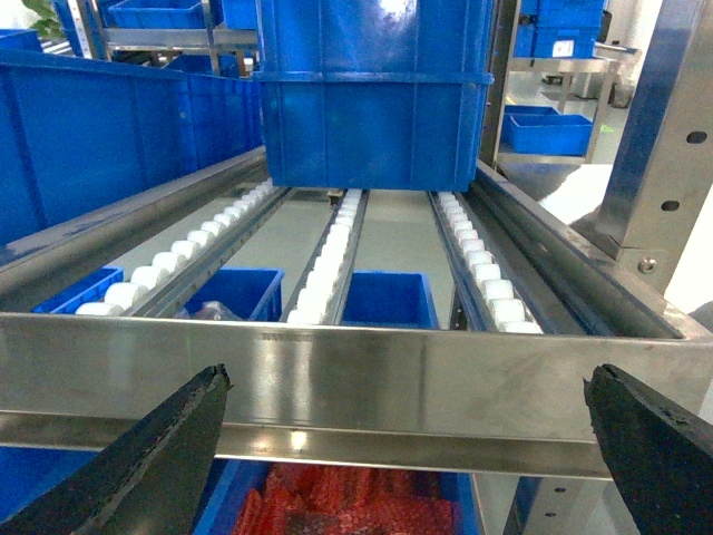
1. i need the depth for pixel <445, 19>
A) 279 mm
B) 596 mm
B)
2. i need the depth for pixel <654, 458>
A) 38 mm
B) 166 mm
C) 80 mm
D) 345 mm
C)
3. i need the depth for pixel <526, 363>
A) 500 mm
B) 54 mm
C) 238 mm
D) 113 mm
C)
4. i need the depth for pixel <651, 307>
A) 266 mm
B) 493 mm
A)
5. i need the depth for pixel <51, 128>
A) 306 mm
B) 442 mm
B)
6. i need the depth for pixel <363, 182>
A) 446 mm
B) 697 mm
B)
